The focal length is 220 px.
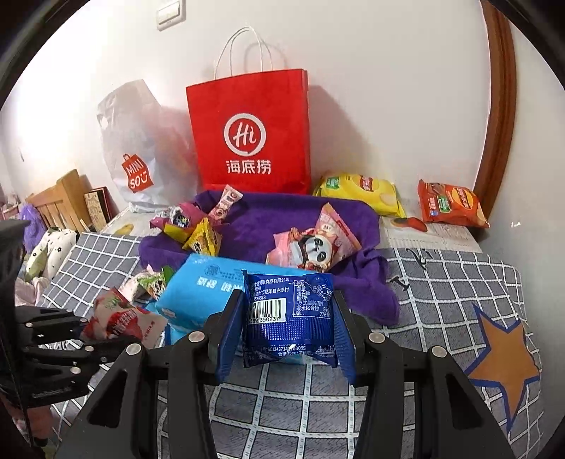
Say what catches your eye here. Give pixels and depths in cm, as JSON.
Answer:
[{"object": "purple towel", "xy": [261, 219], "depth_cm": 40.2}, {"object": "orange chip bag", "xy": [452, 205], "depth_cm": 37.3}, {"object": "white Miniso bag", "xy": [134, 152], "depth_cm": 35.5}, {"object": "yellow chip bag", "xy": [360, 192], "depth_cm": 40.7}, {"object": "pink panda packet", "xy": [314, 244], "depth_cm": 26.2}, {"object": "red paper bag", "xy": [251, 131], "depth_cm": 35.5}]

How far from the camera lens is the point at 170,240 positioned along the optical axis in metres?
0.326

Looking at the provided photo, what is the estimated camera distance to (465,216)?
0.363m

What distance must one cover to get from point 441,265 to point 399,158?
27.5cm

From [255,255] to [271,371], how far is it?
17.4 cm

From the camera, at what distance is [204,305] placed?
186mm

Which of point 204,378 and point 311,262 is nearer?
point 204,378

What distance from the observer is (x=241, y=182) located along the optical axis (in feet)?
1.394

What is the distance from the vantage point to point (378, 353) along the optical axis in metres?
0.067

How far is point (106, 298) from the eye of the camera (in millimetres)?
130

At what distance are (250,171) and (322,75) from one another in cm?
25.9

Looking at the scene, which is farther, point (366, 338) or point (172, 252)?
point (172, 252)

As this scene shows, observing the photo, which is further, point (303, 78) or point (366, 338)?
point (303, 78)

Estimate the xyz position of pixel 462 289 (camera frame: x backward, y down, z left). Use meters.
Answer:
(-0.238, 0.073, -0.260)

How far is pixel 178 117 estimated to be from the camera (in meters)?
0.442

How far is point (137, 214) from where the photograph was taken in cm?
46.7

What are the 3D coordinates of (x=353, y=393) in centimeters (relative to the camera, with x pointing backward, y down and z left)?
(-16.2, 14.4, -6.3)

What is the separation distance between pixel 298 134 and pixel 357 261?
0.229 meters
